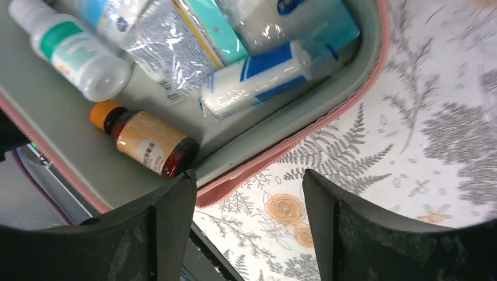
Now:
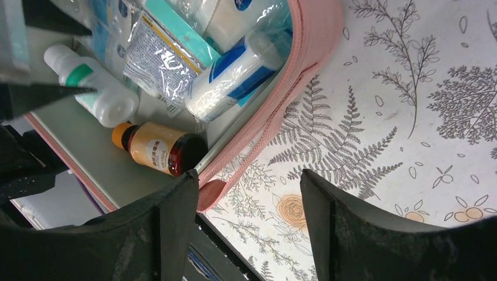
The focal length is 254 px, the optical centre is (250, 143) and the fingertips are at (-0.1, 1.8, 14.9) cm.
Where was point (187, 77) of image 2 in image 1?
[204, 68]
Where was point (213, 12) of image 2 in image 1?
[252, 10]
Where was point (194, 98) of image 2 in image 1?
[216, 93]
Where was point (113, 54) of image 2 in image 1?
[111, 25]
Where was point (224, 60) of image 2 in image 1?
[262, 62]
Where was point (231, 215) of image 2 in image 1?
[214, 210]
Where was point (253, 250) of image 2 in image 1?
[231, 244]
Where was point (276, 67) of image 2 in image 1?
[312, 78]
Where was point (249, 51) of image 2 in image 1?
[295, 60]
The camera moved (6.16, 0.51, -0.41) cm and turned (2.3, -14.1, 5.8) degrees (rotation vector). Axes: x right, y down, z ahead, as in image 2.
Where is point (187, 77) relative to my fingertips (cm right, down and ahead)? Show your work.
Match in image 1: (204, 68)
Lens distortion: small
Corrected for the turn = (204, 68) rotated by (-2.3, 14.1, -5.8) degrees = (260, 82)
Parallax in x = 260 − 187 = 73 px
Pixels from centre = 260 − 250 = 10 px
Depth = (focal length × move right − pixels from centre × move ahead) ÷ parallax = (254 × 6.16 − 10 × (-0.41)) ÷ 73 = (1564.64 − (-4.1)) ÷ 73 = 1568.74 ÷ 73 = 21.5 cm
Right of the camera = (x − centre x) × depth ÷ focal length = (187 − 250) × 21.5 ÷ 254 = -5.3 cm
Down from the camera = (y − centre y) × depth ÷ focal length = (77 − 143) × 21.5 ÷ 254 = -5.6 cm
Offset = (right, down, depth) − fingertips = (-5.3, -5.6, 21.5) − (-0.1, 1.8, 14.9) = (-5.2, -7.4, 6.6) cm
Would the fingertips close on that exact spot? no
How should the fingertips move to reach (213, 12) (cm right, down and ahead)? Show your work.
Match in image 1: (252, 10)
Lens distortion: small
Corrected for the turn = (252, 10) rotated by (-2.3, 14.1, -5.8) degrees = (302, 17)
Parallax in x = 302 − 213 = 89 px
Pixels from centre = 302 − 250 = 52 px
Depth = (focal length × move right − pixels from centre × move ahead) ÷ parallax = (254 × 6.16 − 52 × (-0.41)) ÷ 89 = (1564.64 − (-21.32)) ÷ 89 = 1585.96 ÷ 89 = 17.8 cm
Right of the camera = (x − centre x) × depth ÷ focal length = (213 − 250) × 17.8 ÷ 254 = -2.6 cm
Down from the camera = (y − centre y) × depth ÷ focal length = (12 − 143) × 17.8 ÷ 254 = -9.2 cm
Offset = (right, down, depth) − fingertips = (-2.6, -9.2, 17.8) − (-0.1, 1.8, 14.9) = (-2.5, -11.0, 2.9) cm
Would the fingertips close on that exact spot? no
